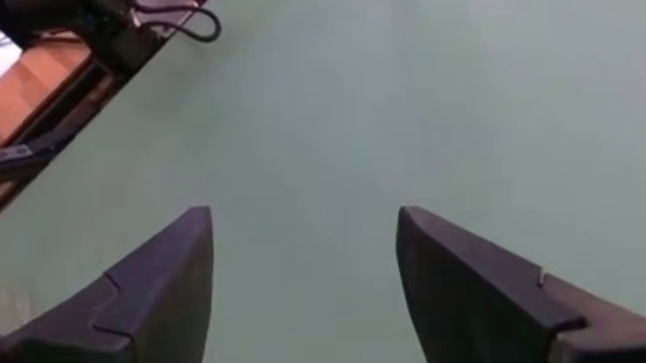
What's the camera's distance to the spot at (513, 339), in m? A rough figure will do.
0.07 m
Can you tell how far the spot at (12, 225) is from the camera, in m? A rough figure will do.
0.48 m
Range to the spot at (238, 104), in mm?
489 mm
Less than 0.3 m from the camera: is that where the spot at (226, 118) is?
no
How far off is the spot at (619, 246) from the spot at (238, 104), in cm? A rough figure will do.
32 cm
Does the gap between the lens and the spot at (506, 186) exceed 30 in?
no
